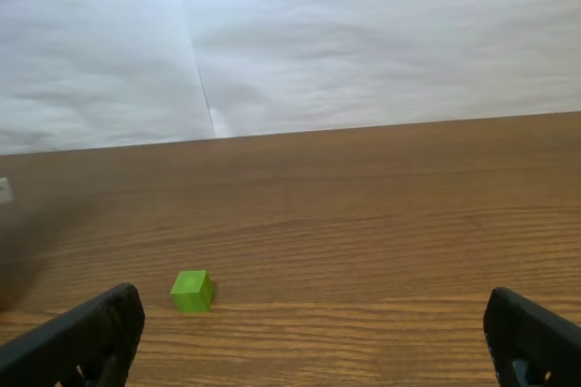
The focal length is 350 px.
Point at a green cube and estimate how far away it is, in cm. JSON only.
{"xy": [192, 291], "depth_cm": 30.3}
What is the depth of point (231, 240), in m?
0.400
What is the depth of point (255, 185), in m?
0.497
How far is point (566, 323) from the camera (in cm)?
7.4
